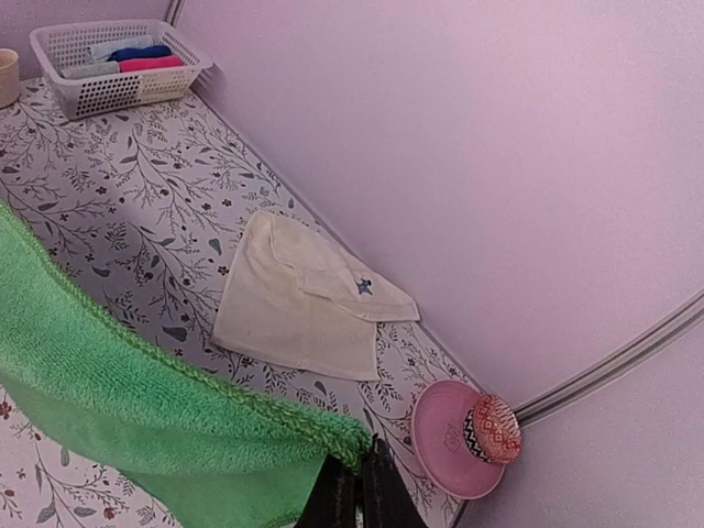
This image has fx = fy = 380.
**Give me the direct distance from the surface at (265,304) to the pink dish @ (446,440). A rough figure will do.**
0.34 meters

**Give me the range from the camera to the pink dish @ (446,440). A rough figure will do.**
0.52 meters

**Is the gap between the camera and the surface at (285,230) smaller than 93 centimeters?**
Yes

